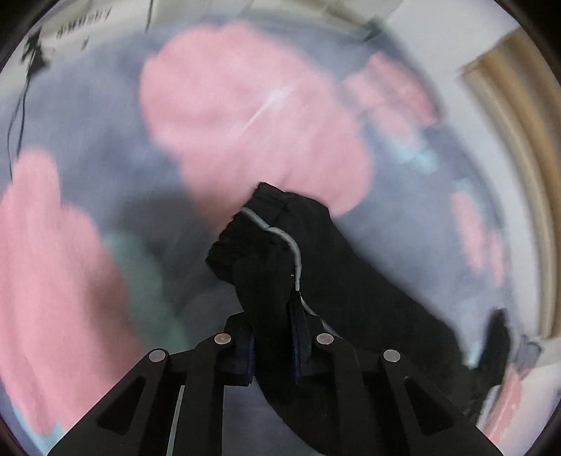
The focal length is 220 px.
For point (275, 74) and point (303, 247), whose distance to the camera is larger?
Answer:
point (275, 74)
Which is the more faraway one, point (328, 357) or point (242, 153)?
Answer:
point (242, 153)
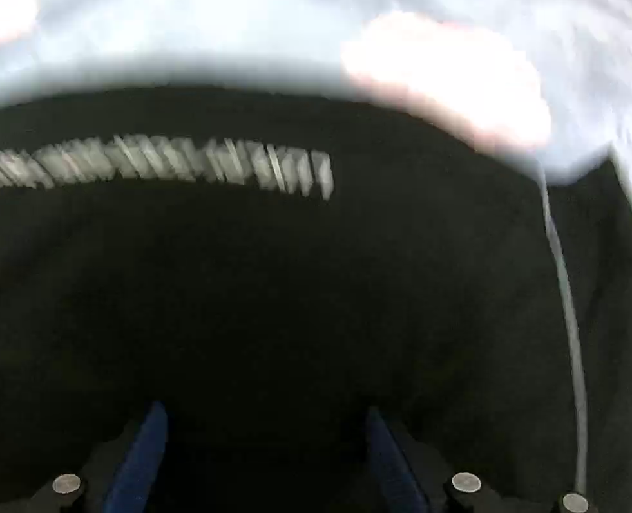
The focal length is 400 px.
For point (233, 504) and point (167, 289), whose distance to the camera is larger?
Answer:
point (167, 289)
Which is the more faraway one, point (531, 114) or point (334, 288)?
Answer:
point (531, 114)
